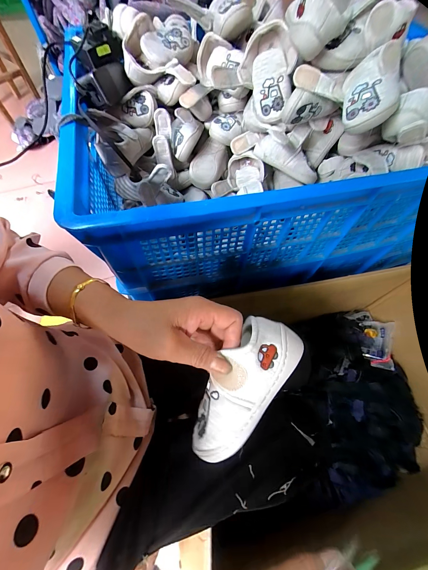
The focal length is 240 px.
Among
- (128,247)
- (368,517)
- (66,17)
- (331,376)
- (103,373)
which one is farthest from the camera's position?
(66,17)

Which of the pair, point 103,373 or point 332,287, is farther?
point 332,287

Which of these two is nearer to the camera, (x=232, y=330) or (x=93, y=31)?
(x=232, y=330)

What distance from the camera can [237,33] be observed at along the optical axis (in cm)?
47.6

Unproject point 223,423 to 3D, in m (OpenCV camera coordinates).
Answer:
(0.009, 0.128, 0.217)

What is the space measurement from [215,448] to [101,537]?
20.3 cm

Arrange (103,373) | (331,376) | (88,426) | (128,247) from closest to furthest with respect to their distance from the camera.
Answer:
(88,426)
(103,373)
(128,247)
(331,376)

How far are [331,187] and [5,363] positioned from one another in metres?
0.418

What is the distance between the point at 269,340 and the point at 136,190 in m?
0.421

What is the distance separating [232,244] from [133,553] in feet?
1.428

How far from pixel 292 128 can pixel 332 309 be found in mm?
531

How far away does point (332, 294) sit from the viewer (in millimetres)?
616

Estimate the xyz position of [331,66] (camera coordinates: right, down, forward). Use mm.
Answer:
(204, -379, 407)

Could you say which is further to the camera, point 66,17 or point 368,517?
point 66,17

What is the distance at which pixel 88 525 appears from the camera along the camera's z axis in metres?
0.263

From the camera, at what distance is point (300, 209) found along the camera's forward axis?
0.369 meters

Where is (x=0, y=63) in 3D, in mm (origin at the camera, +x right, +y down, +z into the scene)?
(-1111, -1158, 1227)

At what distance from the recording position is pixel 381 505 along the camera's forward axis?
1.705 feet

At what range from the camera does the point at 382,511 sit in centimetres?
50.3

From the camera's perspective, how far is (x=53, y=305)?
25.0 centimetres

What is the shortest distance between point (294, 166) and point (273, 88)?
5.70 inches

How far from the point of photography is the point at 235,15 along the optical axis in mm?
424

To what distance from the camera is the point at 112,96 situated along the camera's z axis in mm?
488
